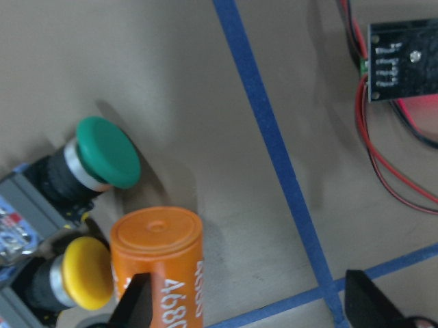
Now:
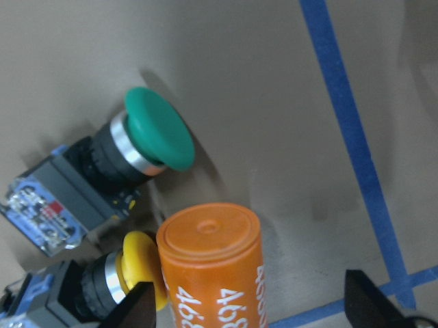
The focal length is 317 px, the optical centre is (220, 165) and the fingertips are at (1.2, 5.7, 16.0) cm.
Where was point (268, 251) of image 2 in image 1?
[210, 258]
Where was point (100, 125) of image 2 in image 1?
[58, 145]
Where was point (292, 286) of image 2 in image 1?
[232, 290]
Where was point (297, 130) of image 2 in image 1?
[232, 153]
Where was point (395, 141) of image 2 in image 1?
[315, 165]
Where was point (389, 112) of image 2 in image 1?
[309, 140]
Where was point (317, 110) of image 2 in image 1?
[249, 137]
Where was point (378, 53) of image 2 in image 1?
[297, 92]
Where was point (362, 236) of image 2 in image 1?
[292, 245]
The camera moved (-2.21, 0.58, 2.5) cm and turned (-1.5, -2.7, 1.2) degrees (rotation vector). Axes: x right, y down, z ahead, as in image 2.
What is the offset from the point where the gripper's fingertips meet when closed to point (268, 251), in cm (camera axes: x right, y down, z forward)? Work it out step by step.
In image 1: (210, 258)
Lens distortion: small
Corrected for the turn = (210, 258) rotated by (1.5, 2.7, -1.2) degrees = (227, 249)
Disparity in x = 227 - 268 = -41 px
Pixels from centre = 227 - 220 = 7 px
Depth = (focal length · move right - pixels from centre · move ahead) / disparity = (317 · (-2.21) - 7 · 2.5) / (-41) = (-700.57 - 17.5) / (-41) = -718.07 / (-41) = 17.5 cm
Right of the camera = (x - centre x) · depth / focal length = (268 - 220) · 17.5 / 317 = 2.6 cm
Down from the camera = (y - centre y) · depth / focal length = (251 - 165) · 17.5 / 317 = 4.7 cm
Offset = (right, down, depth) - fingertips = (2.6, 4.7, 17.5) - (1.2, 5.7, 16.0) = (1.4, -1.0, 1.5) cm
Would the fingertips close on that exact spot? no
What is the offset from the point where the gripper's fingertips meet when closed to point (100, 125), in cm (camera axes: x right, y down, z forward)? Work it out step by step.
In image 1: (58, 145)
Lens distortion: small
Corrected for the turn = (58, 145) rotated by (1.5, 2.7, -1.2) degrees = (76, 140)
Disparity in x = 76 - 100 = -24 px
Pixels from centre = 76 - 220 = -144 px
Depth = (focal length · move right - pixels from centre · move ahead) / disparity = (317 · (-2.21) - (-144) · 2.5) / (-24) = (-700.57 - (-360)) / (-24) = -340.57 / (-24) = 14.2 cm
Right of the camera = (x - centre x) · depth / focal length = (100 - 220) · 14.2 / 317 = -5.4 cm
Down from the camera = (y - centre y) · depth / focal length = (125 - 165) · 14.2 / 317 = -1.8 cm
Offset = (right, down, depth) - fingertips = (-5.4, -1.8, 14.2) - (1.2, 5.7, 16.0) = (-6.6, -7.5, -1.8) cm
Would the fingertips close on that exact spot? no
